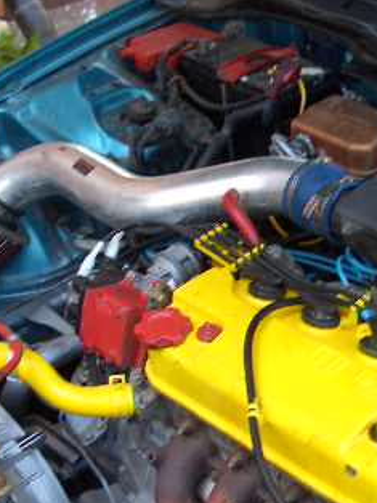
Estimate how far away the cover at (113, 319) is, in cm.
121.5
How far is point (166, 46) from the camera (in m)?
1.910
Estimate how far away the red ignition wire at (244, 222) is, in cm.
131.0
